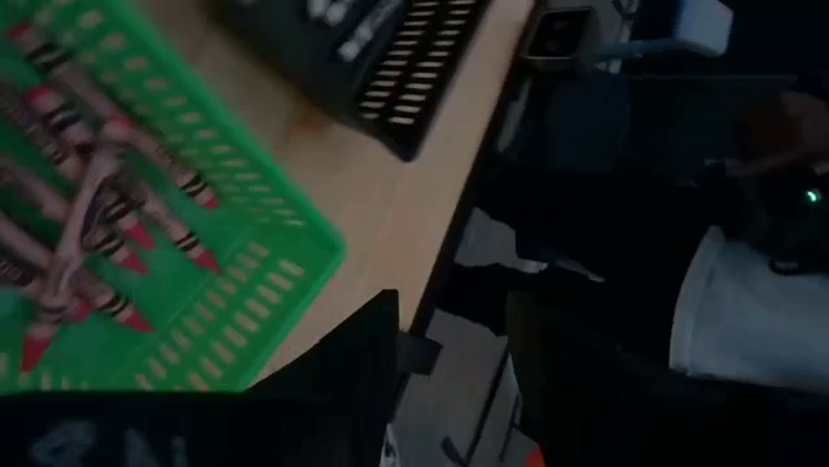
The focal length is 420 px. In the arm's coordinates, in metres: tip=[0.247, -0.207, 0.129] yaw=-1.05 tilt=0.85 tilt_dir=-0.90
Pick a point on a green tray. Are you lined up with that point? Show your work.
Green tray: pixel (259, 280)
Spot straight below the gripper: (228, 234)
Gap right in the picture ≈ 0.001 m
Gap up in the picture ≈ -0.017 m
Picture right, in the arm's axes = (cos(yaw), sin(yaw)) = (cos(-1.05), sin(-1.05)) = (0.498, -0.867)
Picture up, in the arm's axes = (-sin(yaw), cos(yaw)) = (0.867, 0.498)
Move = gap right × picture right + gap up × picture up = 0.001 × (0.498, -0.867) + (-0.017) × (0.867, 0.498) = (-0.014, -0.009) m
Goal = tip + move = (0.247, -0.207) + (-0.014, -0.009) = (0.233, -0.216) m
Distance to move = √((-0.014)² + (-0.009)²) = 0.017 m
Lined up (within 0.02 m)? 0.017 < 0.02, so yes
